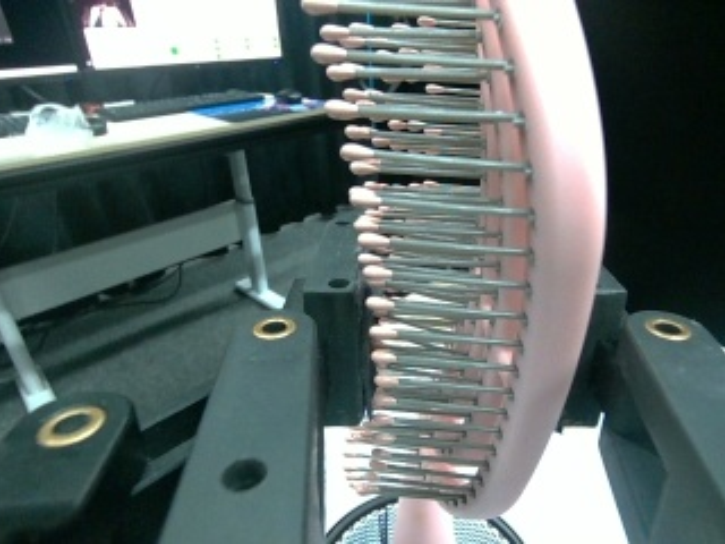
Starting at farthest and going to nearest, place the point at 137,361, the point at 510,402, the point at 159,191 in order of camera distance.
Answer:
the point at 159,191, the point at 137,361, the point at 510,402

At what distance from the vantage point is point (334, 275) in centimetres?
8.8

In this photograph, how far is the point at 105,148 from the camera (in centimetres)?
100.1

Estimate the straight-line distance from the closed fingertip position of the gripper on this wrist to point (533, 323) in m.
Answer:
0.042

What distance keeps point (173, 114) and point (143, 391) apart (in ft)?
2.633

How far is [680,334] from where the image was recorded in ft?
0.238

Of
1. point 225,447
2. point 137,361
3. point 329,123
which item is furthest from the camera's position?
point 137,361

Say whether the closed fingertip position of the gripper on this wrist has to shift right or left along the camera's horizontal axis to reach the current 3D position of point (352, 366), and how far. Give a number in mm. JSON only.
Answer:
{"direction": "left", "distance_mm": 22}

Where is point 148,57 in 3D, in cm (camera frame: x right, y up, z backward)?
(-60.3, 60.9, -145.2)

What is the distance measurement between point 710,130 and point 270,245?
1885 millimetres

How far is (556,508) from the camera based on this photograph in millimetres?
308

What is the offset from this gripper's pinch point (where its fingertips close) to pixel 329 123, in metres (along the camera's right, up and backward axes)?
(-0.100, 0.379, -1.152)

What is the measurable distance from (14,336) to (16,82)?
0.656 meters

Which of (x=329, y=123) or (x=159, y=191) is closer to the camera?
(x=329, y=123)

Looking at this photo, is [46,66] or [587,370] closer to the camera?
[587,370]

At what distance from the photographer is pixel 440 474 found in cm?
9.5

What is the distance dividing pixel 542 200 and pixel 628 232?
3.411 feet

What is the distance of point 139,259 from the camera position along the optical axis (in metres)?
1.662

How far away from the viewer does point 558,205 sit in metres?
0.062

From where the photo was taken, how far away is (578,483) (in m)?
0.322

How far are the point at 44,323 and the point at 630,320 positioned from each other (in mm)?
2189

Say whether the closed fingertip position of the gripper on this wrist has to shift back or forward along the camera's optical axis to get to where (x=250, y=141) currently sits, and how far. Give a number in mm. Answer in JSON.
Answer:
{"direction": "forward", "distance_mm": 1020}

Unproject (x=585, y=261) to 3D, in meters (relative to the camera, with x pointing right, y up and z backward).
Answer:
(0.030, 0.001, -0.063)

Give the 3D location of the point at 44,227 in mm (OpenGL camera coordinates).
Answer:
(-1022, 143, -1681)

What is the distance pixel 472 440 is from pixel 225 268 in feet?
7.332

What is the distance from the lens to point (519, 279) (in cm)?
7.0

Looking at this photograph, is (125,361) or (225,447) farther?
(125,361)
